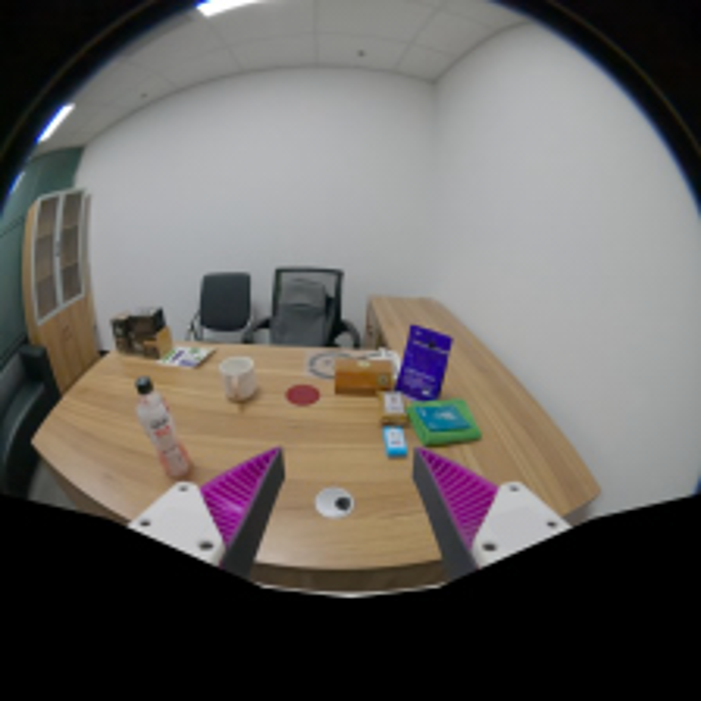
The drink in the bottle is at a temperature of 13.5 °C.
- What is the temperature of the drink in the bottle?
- 13.5 °C
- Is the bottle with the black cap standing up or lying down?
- Standing up
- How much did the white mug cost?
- I can't tell the mug's price from the photo.
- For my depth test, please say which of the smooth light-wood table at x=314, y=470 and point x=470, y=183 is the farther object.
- point x=470, y=183
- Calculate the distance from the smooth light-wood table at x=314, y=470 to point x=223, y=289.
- 1.53 m
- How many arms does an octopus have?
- Eight
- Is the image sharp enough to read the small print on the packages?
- No, the image is too soft and low in resolution to read the small print.
